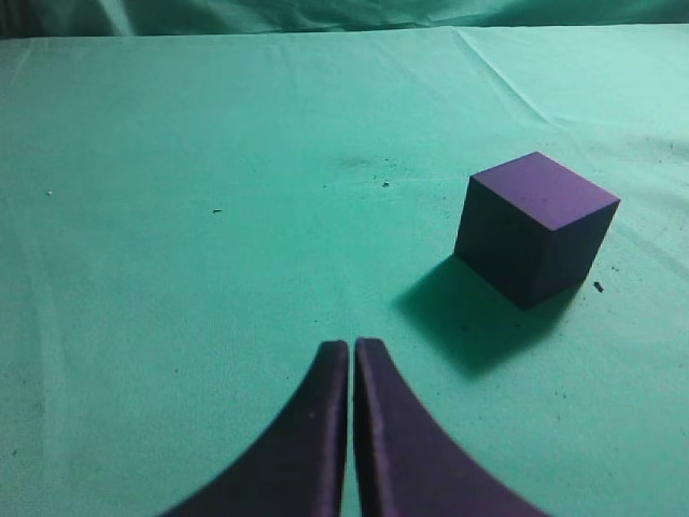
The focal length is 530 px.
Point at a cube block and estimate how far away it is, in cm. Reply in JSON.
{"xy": [536, 226], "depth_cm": 27.6}
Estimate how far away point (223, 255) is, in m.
0.341
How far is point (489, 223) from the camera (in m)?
0.305
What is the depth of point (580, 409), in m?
0.259
